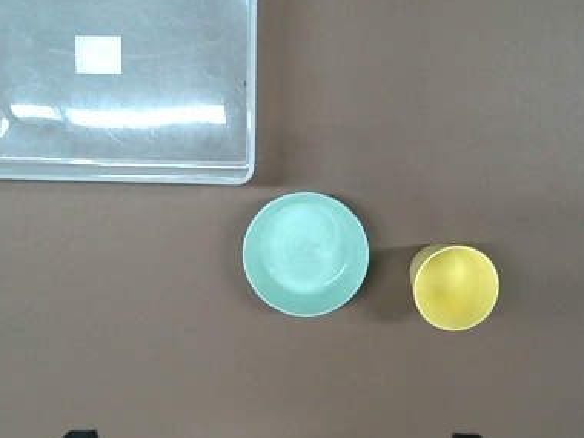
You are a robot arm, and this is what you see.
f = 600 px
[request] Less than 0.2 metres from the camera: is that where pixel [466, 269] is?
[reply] no
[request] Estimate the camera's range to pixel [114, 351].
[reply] 0.631 metres
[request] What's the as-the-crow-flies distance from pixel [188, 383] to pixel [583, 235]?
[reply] 0.441 metres
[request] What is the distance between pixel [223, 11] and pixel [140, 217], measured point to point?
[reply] 0.220 metres
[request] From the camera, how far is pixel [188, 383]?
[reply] 0.633 metres
